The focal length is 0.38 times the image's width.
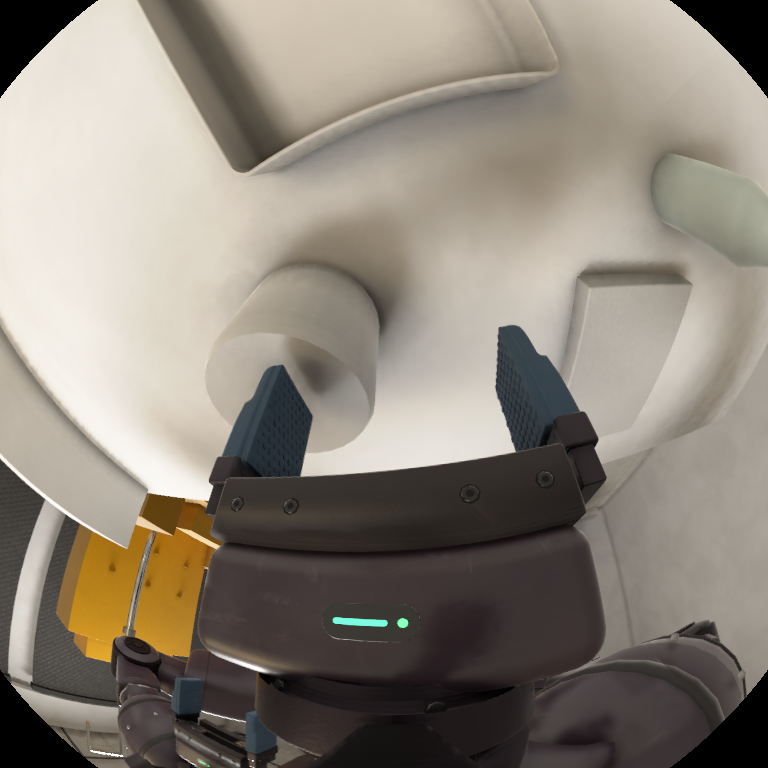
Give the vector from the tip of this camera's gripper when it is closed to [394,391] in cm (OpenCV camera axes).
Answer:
(0.6, 1.0, 14.5)

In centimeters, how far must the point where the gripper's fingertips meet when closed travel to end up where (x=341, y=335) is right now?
3.8

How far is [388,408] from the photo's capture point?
29.4cm

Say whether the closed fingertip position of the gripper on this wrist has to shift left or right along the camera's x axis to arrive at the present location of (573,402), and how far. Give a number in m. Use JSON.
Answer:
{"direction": "right", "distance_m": 0.053}

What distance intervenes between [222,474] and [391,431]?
0.809ft

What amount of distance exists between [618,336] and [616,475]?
9.626ft

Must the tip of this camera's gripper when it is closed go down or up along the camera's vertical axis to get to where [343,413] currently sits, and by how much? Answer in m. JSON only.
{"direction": "down", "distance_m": 0.021}

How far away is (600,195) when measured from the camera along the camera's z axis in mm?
135

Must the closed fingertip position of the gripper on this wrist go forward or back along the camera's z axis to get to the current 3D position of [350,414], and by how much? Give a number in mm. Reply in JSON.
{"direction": "forward", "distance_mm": 37}

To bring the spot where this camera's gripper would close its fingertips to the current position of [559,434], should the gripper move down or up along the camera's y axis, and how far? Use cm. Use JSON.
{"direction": "down", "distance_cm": 1.7}

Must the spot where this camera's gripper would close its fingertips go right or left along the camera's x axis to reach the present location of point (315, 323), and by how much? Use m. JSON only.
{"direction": "left", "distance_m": 0.039}

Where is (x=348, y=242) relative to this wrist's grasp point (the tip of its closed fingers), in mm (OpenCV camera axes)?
(-29, -93, 47)

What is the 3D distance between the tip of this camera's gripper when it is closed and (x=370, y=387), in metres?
0.03

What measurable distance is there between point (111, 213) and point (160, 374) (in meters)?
0.19

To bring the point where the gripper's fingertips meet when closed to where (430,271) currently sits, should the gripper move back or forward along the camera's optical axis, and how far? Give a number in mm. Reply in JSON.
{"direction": "forward", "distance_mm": 61}

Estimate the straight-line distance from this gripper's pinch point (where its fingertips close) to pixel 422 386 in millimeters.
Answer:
144

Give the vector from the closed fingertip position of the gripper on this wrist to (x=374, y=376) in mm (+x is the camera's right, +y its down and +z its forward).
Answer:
(-10, -1, 41)

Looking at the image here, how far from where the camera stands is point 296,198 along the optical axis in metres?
0.15

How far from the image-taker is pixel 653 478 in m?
1.71

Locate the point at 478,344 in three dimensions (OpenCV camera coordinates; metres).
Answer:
(0.081, -0.034, 0.236)
